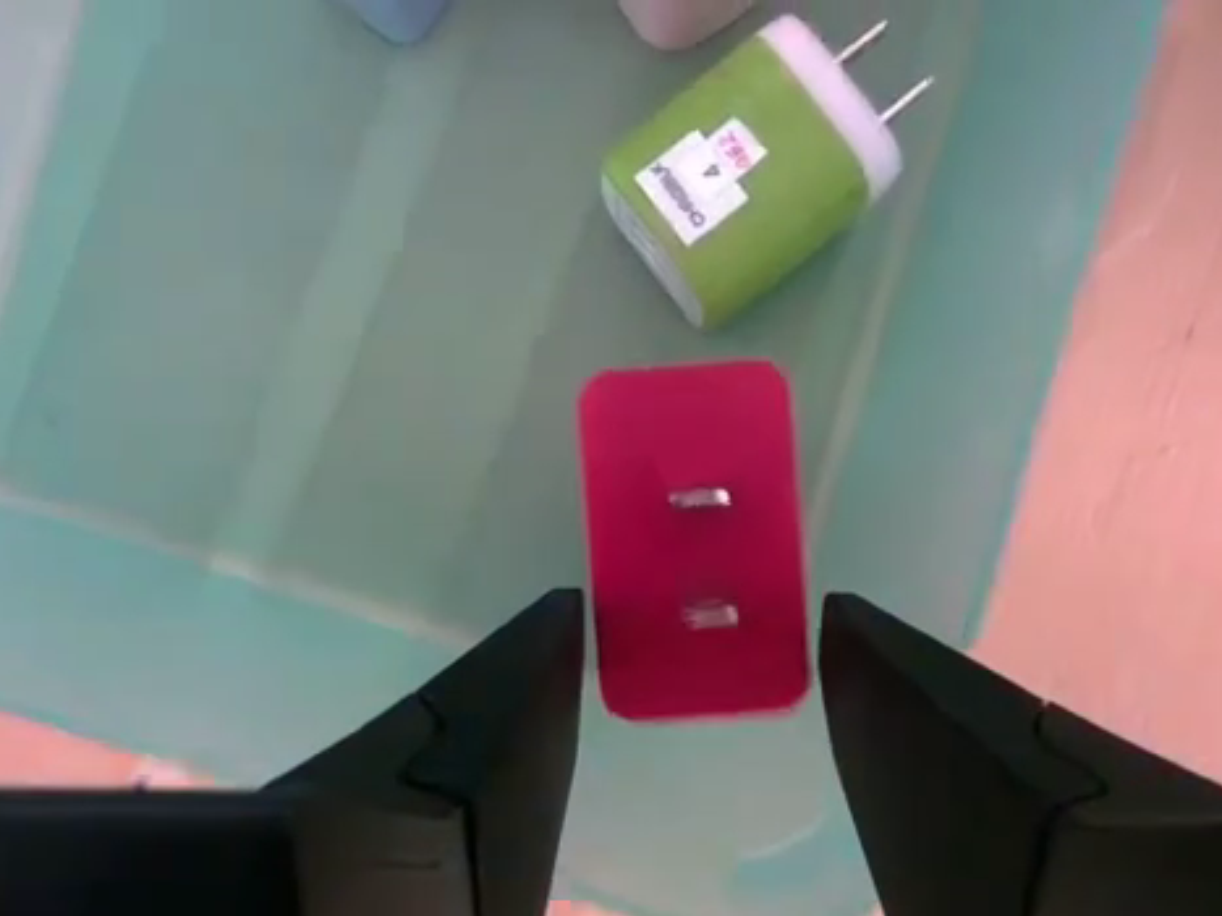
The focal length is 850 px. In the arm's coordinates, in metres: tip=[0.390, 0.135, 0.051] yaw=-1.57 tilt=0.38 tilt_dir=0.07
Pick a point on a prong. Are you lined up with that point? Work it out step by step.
Prong: at (917, 90)
Spot straight below the gripper: (698, 627)
Gap right in the picture ≈ 0.045 m
Gap up in the picture ≈ 0.094 m
Picture right, in the arm's axes = (cos(yaw), sin(yaw)) = (cos(-1.57), sin(-1.57)) = (0.001, -1.000)
Picture up, in the arm's axes = (-sin(yaw), cos(yaw)) = (1.000, 0.001)
Move = gap right × picture right + gap up × picture up = 0.045 × (0.001, -1.000) + 0.094 × (1.000, 0.001) = (0.094, -0.045) m
Target = tip + move = (0.390, 0.135) + (0.094, -0.045) = (0.484, 0.090) m
Distance to move = √(0.094² + (-0.045)²) = 0.104 m
Lined up (within 0.02 m)? 0.104 ≥ 0.02, so no
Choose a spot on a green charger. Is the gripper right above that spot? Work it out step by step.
Green charger: at (760, 160)
Spot straight below the gripper: (698, 627)
Gap right in the picture ≈ 0.011 m
Gap up in the picture ≈ 0.067 m
Picture right, in the arm's axes = (cos(yaw), sin(yaw)) = (cos(-1.57), sin(-1.57)) = (0.001, -1.000)
Picture up, in the arm's axes = (-sin(yaw), cos(yaw)) = (1.000, 0.001)
Move = gap right × picture right + gap up × picture up = 0.011 × (0.001, -1.000) + 0.067 × (1.000, 0.001) = (0.067, -0.011) m
Target = tip + move = (0.390, 0.135) + (0.067, -0.011) = (0.457, 0.124) m
Distance to move = √(0.067² + (-0.011)²) = 0.068 m
Lined up (within 0.02 m)? 0.068 ≥ 0.02, so no
